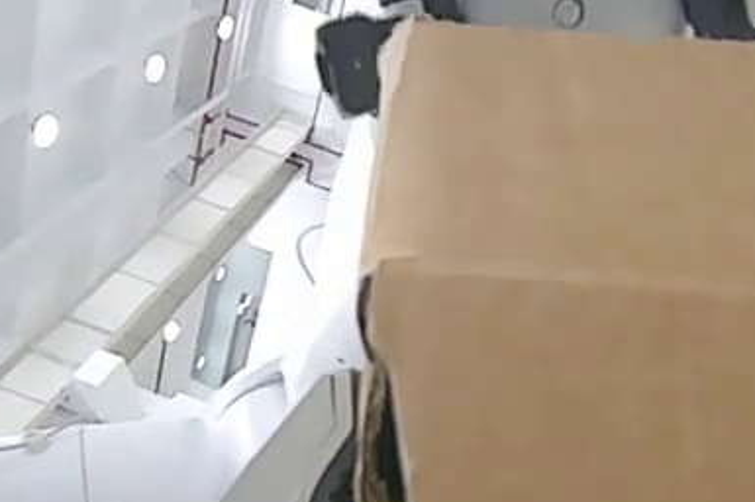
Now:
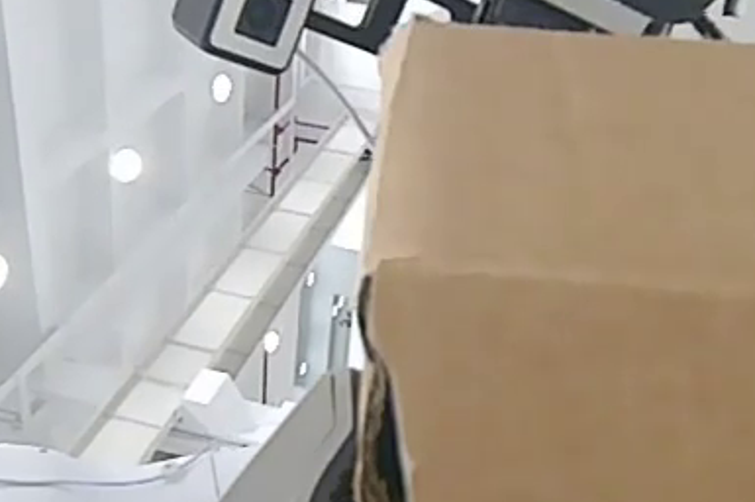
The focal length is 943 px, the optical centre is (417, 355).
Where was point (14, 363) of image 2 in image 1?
out of view
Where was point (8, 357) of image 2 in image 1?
out of view
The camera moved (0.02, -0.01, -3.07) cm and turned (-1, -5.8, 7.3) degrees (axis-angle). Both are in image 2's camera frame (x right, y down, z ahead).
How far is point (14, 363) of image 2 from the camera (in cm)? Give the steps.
In image 1: out of view, so can't triangulate
Depth ≈ 511.0 cm
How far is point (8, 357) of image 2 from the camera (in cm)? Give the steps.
In image 1: out of view, so can't triangulate
Depth ≈ 508.1 cm
